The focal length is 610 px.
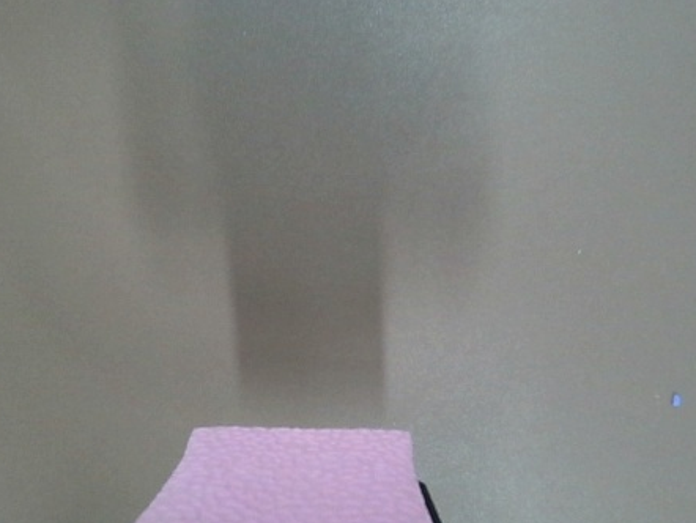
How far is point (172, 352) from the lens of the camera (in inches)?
10.41

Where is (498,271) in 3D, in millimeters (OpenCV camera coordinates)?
(61, 4, 250)

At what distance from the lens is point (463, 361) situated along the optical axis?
0.832ft

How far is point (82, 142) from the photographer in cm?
26.2

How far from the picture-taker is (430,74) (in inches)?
9.74

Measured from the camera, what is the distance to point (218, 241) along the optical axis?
0.260 meters

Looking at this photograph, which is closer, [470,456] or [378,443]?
[378,443]

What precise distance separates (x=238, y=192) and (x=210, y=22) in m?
0.070

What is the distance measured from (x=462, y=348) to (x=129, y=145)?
16.4cm

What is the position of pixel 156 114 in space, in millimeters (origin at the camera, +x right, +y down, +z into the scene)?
(-80, -62, 258)

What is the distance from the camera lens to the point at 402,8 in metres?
0.247

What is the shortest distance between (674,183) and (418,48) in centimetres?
11.4

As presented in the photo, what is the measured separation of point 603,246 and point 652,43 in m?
0.079

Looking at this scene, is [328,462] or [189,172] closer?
[328,462]

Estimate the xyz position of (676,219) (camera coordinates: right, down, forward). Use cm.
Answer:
(12.9, -1.6, 24.3)

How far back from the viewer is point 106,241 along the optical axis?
0.264m

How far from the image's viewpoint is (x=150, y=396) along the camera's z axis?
0.267m

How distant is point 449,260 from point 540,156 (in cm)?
5.4

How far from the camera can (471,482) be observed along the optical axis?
0.841 feet

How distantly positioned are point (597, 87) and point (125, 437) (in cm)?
24.8

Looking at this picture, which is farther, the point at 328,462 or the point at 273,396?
the point at 273,396
